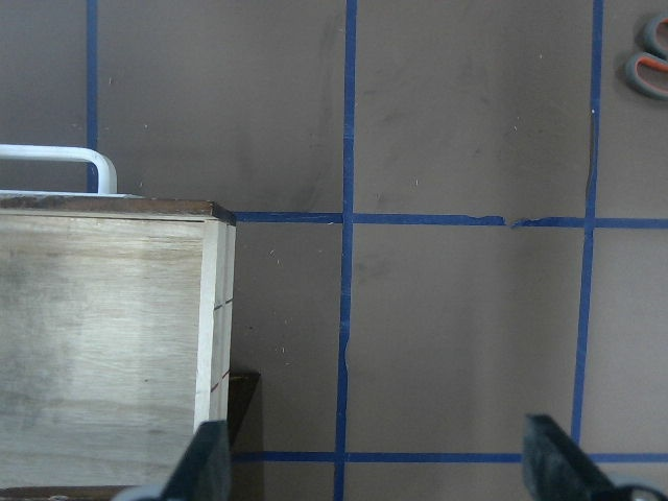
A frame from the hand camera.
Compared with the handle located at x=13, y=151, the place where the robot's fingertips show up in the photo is lower.
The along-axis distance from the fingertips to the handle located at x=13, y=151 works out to 0.16 m.
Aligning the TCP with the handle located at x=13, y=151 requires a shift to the left.
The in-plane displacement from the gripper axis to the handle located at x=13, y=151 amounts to 0.22 m to the left and 0.11 m up.
